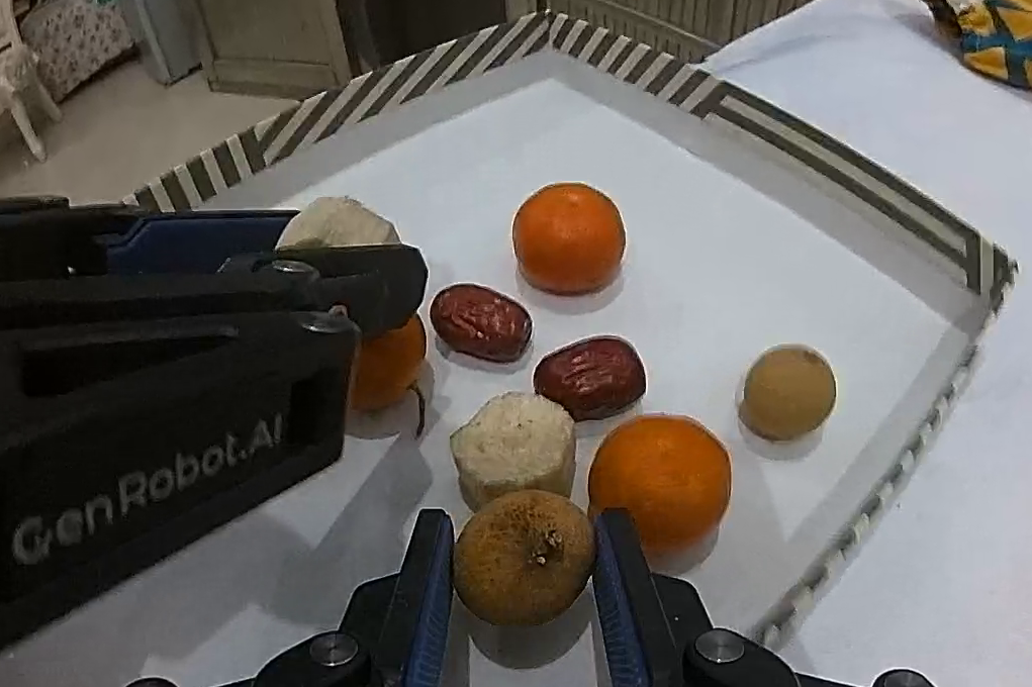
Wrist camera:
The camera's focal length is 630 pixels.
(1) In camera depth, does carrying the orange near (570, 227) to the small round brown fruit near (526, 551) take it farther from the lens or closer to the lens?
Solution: Closer.
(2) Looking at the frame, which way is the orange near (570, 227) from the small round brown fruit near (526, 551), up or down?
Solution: Up.
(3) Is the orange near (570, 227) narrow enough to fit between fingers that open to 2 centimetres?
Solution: No.
